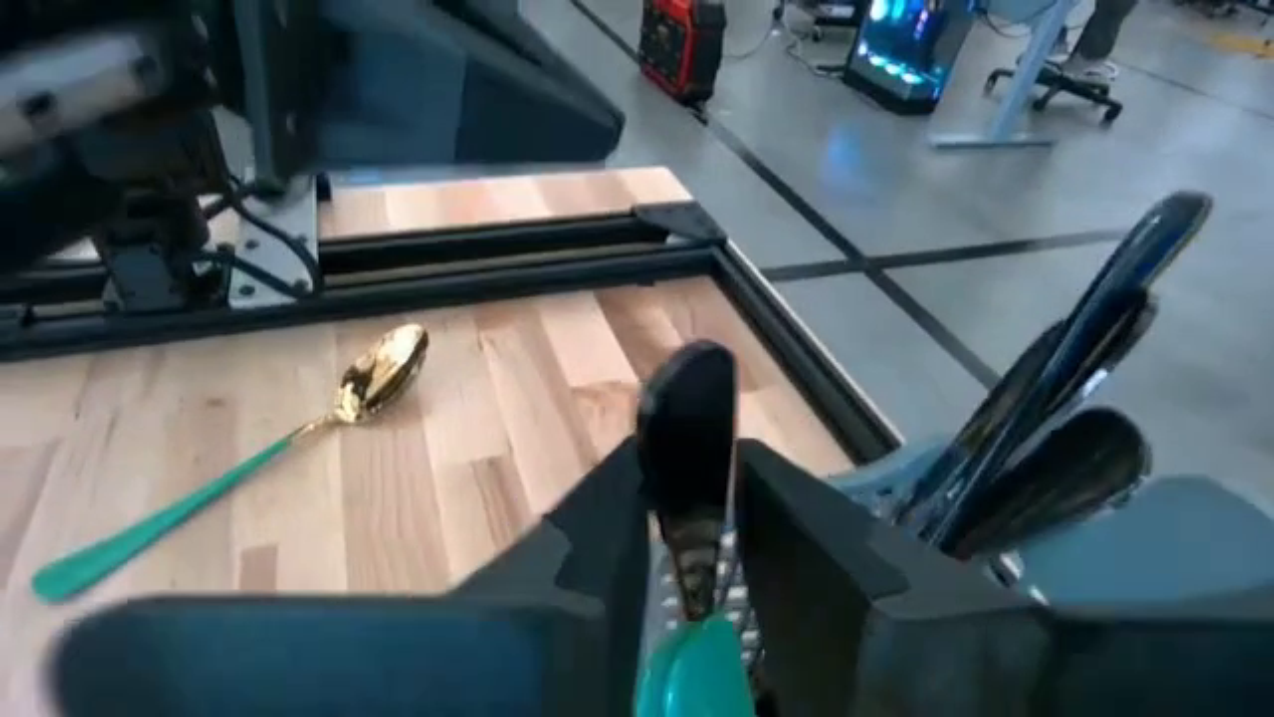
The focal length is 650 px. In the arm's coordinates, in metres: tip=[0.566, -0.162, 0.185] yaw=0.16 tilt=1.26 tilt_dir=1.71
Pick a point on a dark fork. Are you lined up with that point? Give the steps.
Dark fork: pixel (689, 431)
Where the gripper would land if lowered vertically: (695, 465)
Offset right in the picture ~ -0.004 m
Offset up in the picture ~ -0.006 m (measured in the arm's xy plane; from this camera angle, the point appears above the landing spot)
Picture right, in the arm's axes = (cos(yaw), sin(yaw)) = (cos(0.16), sin(0.16)) = (0.987, 0.159)
Picture up, in the arm's axes = (-sin(yaw), cos(yaw)) = (-0.159, 0.987)
Move = offset right * picture right + offset up * picture up = -0.004 * (0.987, 0.159) + (-0.006) * (-0.159, 0.987) = (-0.003, -0.007) m
New position = tip + move = (0.566, -0.162) + (-0.003, -0.007) = (0.563, -0.169) m
Distance to move = sqrt((-0.003)**2 + (-0.007)**2) = 0.008 m
Lined up (within 0.02 m)? 0.008 < 0.02, so yes
